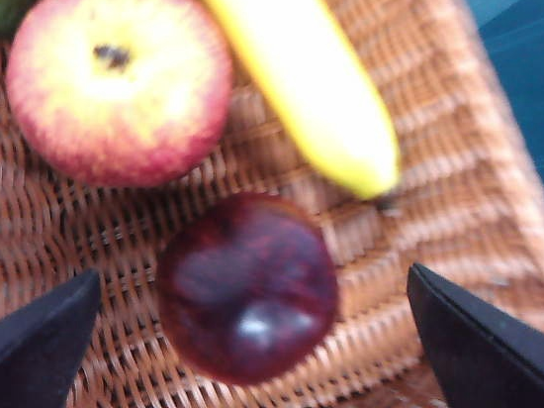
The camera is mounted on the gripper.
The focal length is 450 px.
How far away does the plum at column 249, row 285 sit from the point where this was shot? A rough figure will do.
5 inches.
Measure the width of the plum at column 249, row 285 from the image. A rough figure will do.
2 inches.
